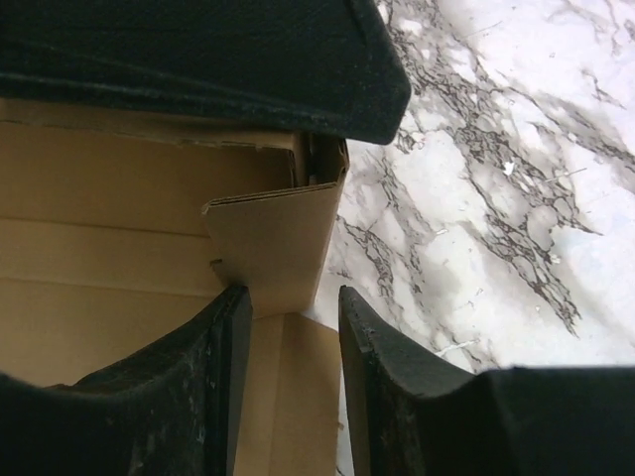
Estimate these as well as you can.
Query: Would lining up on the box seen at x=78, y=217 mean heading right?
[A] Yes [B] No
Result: B
